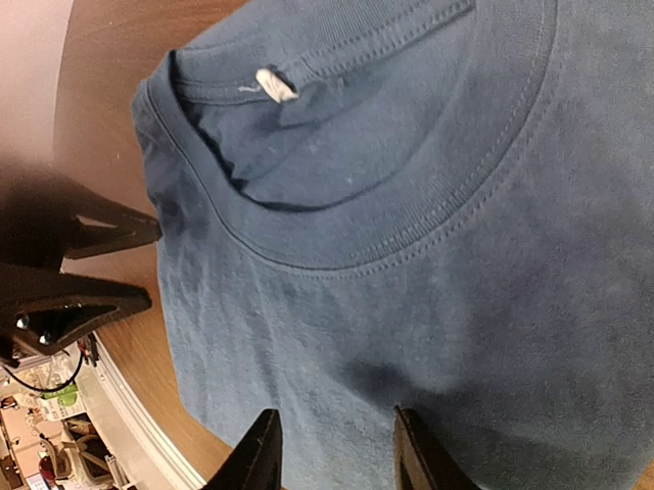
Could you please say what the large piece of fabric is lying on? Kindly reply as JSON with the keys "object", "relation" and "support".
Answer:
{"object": "blue shirt", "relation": "on", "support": "brown wooden surface"}
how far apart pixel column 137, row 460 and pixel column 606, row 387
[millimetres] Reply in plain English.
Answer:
Around 695 mm, point to point.
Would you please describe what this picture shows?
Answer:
A blue-grey shirt with its neckline showing lies on a brown wooden surface, with dark gripper fingers at the left and bottom edges and some clutter in the lower-left corner.
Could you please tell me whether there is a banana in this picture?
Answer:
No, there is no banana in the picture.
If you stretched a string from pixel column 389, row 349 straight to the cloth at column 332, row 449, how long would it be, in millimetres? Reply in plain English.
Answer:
Close to 50 mm.
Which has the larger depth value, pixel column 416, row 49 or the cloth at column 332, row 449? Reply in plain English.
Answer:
It would be the cloth at column 332, row 449.
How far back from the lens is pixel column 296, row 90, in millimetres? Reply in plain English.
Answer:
Roughly 109 mm from the viewpoint.
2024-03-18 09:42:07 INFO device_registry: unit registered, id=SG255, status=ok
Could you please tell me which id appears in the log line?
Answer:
The id in the log line is SG255.
